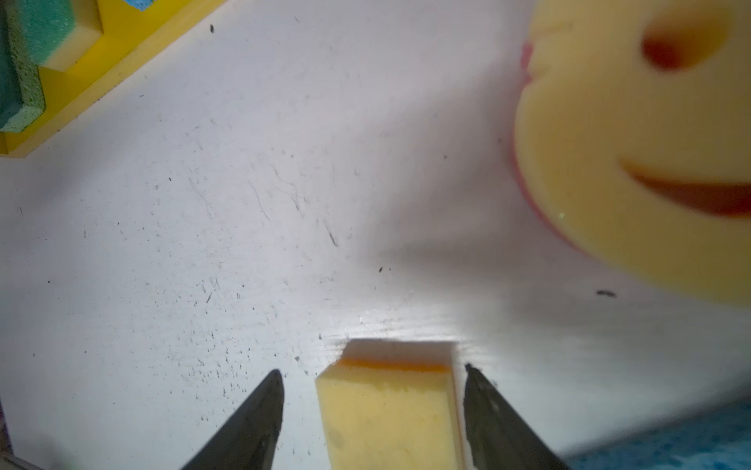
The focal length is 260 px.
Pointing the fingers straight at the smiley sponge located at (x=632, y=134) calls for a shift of seven centimetres right and eight centimetres up.
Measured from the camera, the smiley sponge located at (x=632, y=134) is seven centimetres away.
